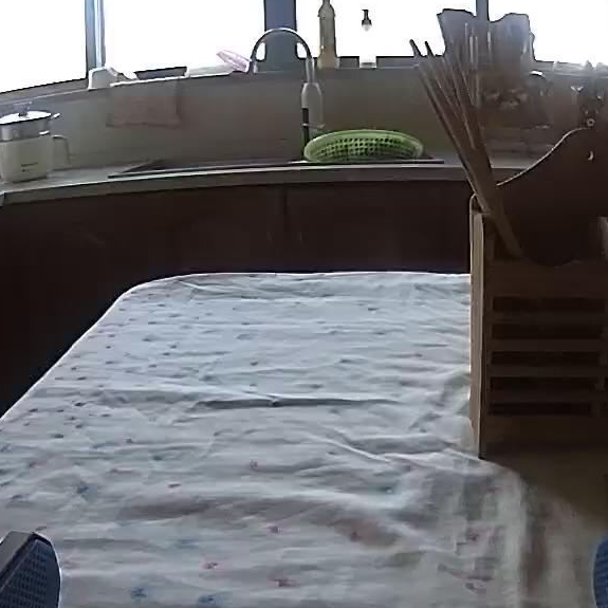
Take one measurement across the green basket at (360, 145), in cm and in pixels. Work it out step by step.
Actual size ≈ 29.4 cm
Edges: (303, 147), (423, 145)
Size in the image = √((423 - 303)² + (147 - 145)²) = 120 px
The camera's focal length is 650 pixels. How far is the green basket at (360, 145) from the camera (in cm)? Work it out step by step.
Distance = focal length × actual size / size in the image = 650 × 29.4 / 120 = 159.2 cm
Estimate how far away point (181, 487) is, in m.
0.346
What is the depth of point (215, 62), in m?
1.905
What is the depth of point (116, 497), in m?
0.339
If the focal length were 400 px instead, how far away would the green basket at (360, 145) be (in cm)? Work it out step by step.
Distance = focal length × actual size / size in the image = 400 × 29.4 / 120 = 98.0 cm
